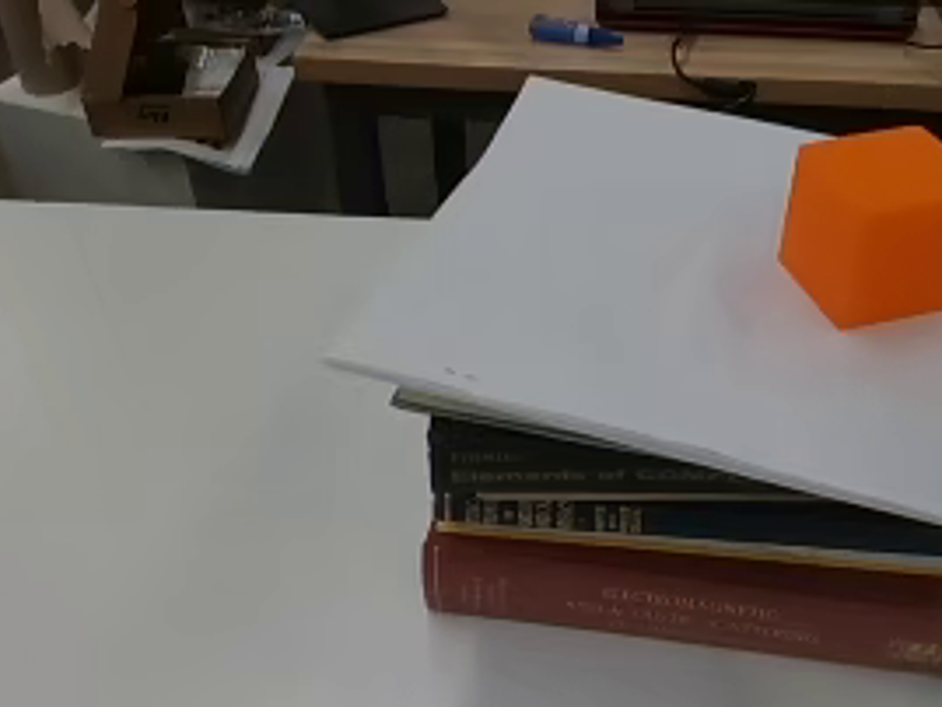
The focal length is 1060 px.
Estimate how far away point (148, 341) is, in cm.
67.1
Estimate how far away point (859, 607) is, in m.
0.460
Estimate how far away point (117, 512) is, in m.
0.564
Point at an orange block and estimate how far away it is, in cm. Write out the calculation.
Location: (891, 211)
Opposite edges: (874, 135), (904, 315)
Size in the image = √((904 - 874)² + (315 - 135)²) = 182 px
True size ≈ 6.7 cm
Distance = focal length · true size / size in the image = 1060 · 6.7 / 182 = 39.0 cm
